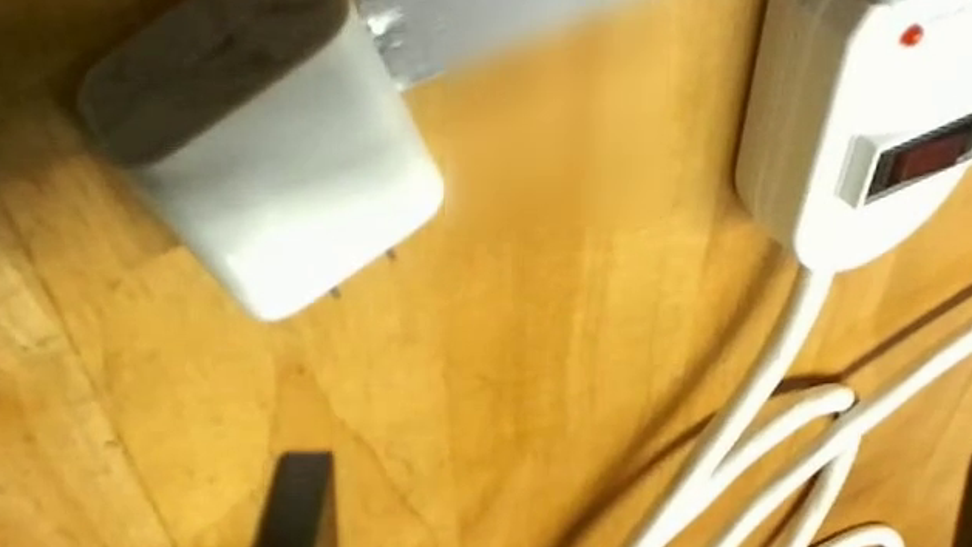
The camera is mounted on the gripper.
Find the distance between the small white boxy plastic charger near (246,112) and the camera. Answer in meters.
The small white boxy plastic charger near (246,112) sits about 0.159 m away.
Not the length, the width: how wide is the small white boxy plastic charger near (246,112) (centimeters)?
Roughly 4.0 cm.
